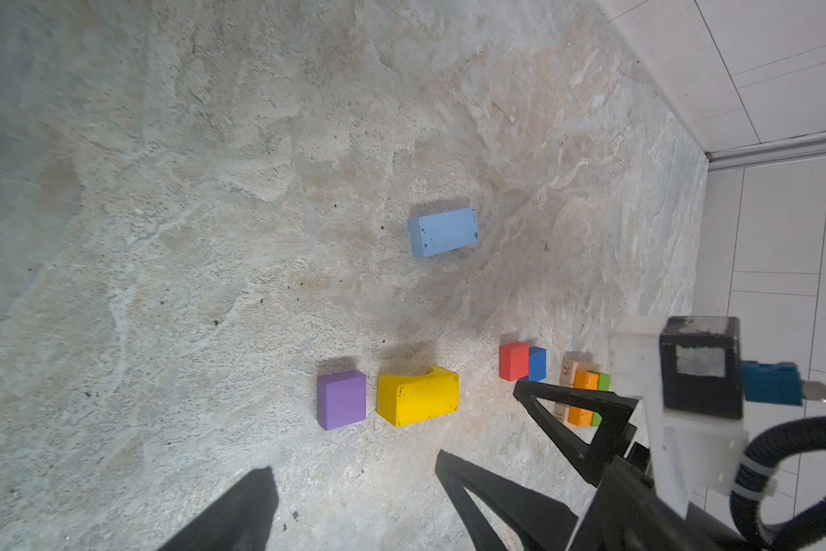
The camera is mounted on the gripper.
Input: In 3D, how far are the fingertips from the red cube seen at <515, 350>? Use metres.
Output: about 0.260 m
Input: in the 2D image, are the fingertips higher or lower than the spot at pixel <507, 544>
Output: higher
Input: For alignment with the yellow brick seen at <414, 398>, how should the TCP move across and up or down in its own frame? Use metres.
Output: 0.013 m left and 0.093 m down
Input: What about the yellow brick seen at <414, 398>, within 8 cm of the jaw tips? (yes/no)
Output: no
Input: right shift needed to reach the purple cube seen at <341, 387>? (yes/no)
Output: no
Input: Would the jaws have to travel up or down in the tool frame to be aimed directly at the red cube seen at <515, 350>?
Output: down
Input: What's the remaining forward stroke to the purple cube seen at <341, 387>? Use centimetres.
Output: about 11.7 cm
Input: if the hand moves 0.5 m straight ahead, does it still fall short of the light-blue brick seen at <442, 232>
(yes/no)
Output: no
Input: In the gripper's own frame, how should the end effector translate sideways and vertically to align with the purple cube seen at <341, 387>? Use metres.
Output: 0.060 m left and 0.072 m down
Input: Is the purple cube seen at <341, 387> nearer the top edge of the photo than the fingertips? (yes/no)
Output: yes
